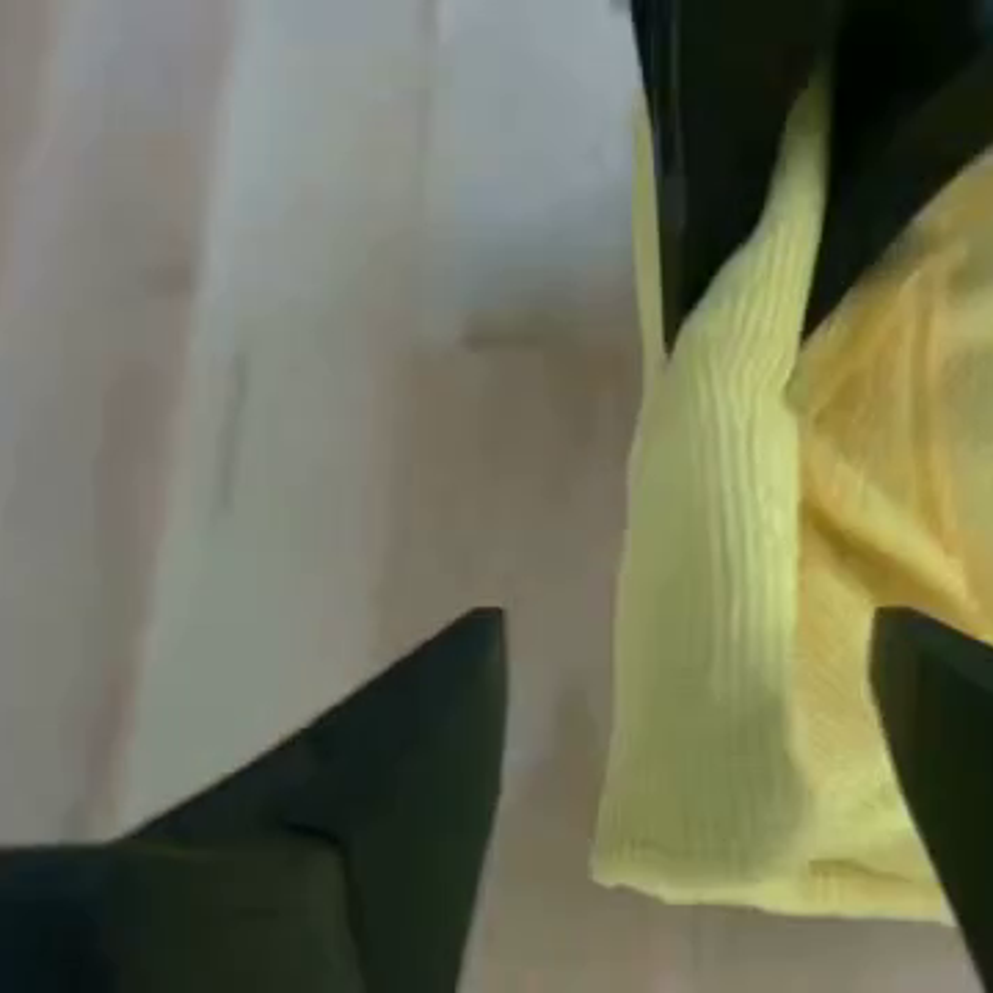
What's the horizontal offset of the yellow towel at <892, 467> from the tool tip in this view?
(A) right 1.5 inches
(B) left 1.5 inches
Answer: A
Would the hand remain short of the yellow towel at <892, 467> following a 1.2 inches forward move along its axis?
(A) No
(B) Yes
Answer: B
